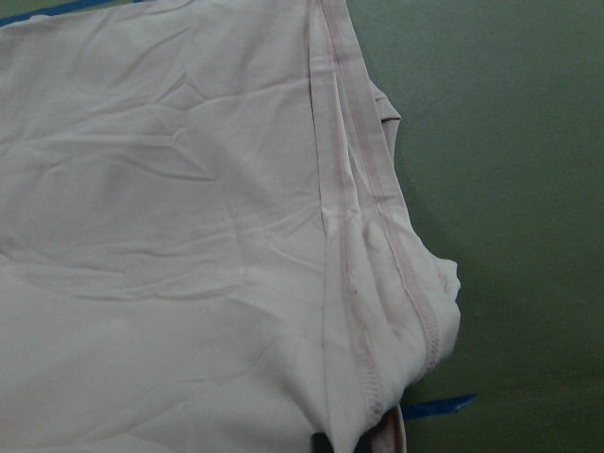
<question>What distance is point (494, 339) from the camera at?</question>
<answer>about 31.8cm</answer>
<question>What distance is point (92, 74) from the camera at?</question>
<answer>about 38.4cm</answer>
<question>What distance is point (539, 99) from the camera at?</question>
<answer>about 34.6cm</answer>
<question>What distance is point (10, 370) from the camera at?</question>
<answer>about 31.8cm</answer>
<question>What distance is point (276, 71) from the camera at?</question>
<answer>about 36.9cm</answer>
